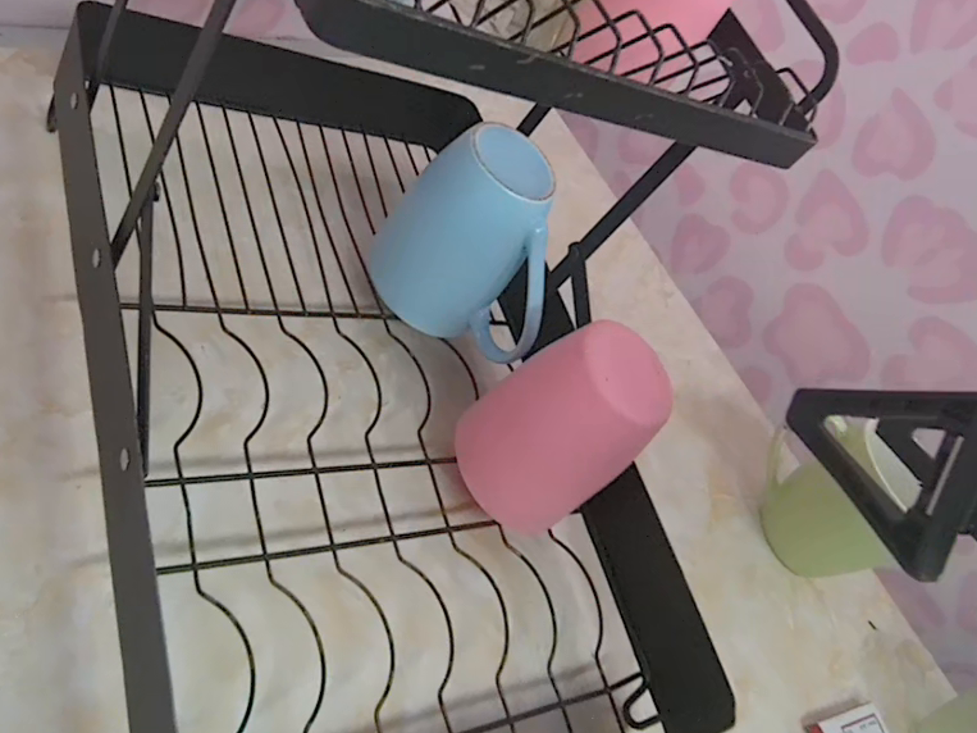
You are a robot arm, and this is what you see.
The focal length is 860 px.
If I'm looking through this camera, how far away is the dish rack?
0.400 metres.
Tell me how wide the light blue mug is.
0.091 metres.
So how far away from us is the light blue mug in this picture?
0.476 metres.
